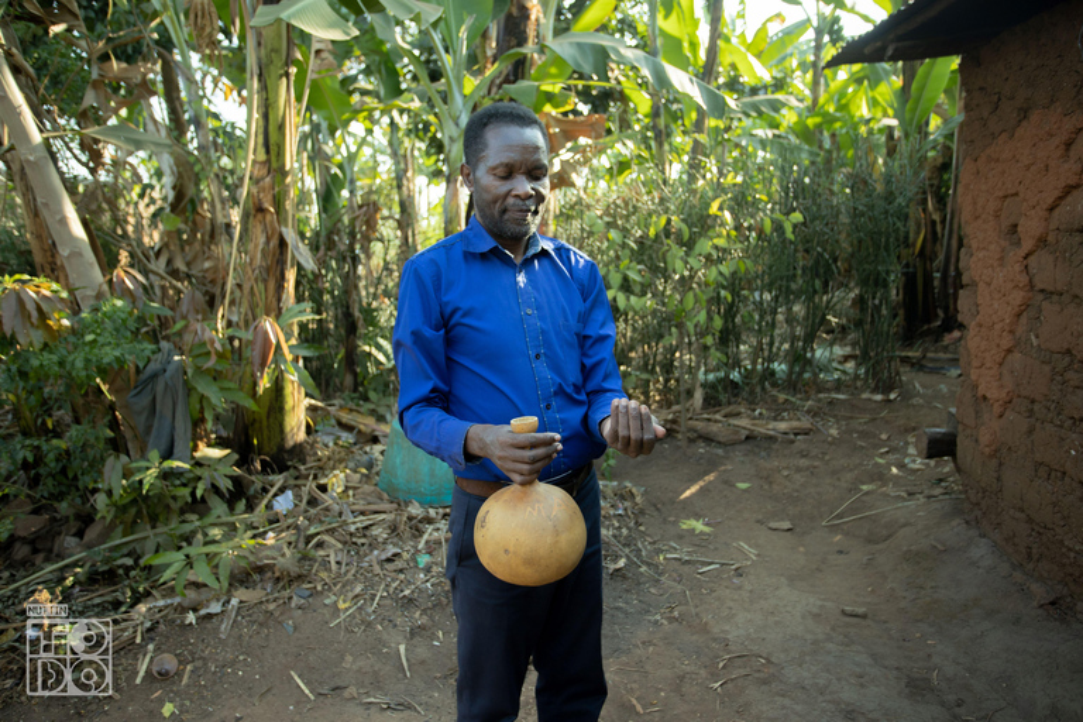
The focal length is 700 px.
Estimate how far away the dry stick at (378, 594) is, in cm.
366.7
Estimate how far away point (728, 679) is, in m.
3.173
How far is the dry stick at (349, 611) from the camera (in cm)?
353.3
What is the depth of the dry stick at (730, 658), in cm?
335.7
